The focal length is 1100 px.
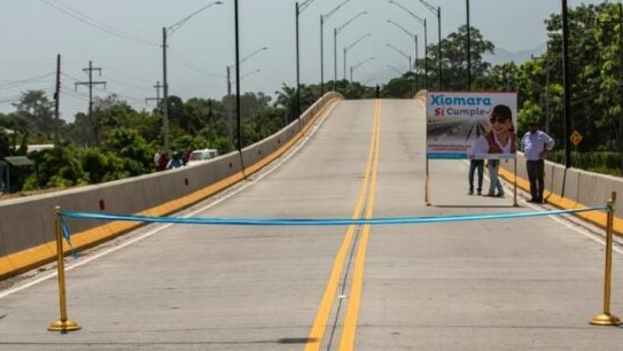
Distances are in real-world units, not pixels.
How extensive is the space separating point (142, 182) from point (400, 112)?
57.9 meters

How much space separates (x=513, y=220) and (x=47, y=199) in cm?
938

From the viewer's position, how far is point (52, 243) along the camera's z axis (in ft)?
53.7

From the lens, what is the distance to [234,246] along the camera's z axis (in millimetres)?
17606

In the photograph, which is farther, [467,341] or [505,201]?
[505,201]

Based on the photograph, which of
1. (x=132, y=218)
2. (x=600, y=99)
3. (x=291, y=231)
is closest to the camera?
(x=132, y=218)

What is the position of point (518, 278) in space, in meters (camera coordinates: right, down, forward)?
(2.52, 1.25, 13.39)

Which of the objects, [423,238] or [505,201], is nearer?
[423,238]

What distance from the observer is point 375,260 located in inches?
599

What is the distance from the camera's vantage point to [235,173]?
36567 mm

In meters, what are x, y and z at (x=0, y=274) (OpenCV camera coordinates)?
(-3.95, 1.26, 13.98)

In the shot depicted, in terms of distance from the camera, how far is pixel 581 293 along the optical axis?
1216 centimetres

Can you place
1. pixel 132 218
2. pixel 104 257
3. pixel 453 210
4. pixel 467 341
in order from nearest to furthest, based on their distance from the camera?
pixel 467 341, pixel 132 218, pixel 104 257, pixel 453 210

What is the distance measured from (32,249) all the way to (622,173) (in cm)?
5343

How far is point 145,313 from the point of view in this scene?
11218 mm

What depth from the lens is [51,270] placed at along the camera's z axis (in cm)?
1521

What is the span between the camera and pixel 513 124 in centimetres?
2648

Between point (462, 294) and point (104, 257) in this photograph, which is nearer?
point (462, 294)

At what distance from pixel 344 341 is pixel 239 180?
26.9 meters

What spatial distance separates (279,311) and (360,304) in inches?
35.1

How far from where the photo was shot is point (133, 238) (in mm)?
19624

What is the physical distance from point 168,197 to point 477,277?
1302 cm

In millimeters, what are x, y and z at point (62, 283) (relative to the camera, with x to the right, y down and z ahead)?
(-2345, 1021, 10356)
